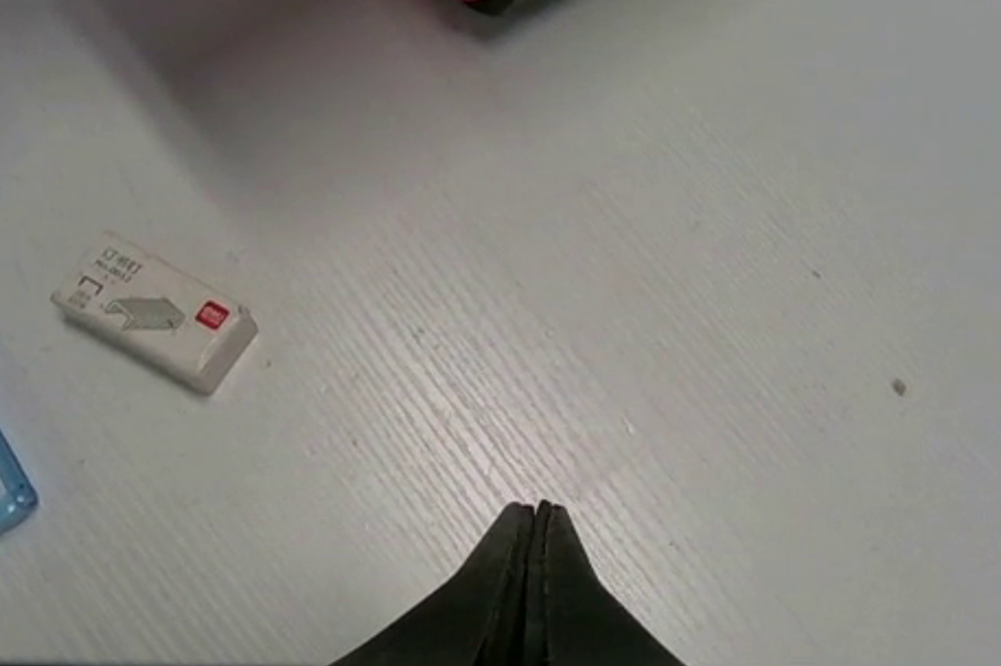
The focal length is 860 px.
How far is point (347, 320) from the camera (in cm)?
30.5
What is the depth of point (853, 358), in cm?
33.8
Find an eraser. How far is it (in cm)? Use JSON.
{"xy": [125, 296], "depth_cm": 27.8}
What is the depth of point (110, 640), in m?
0.268
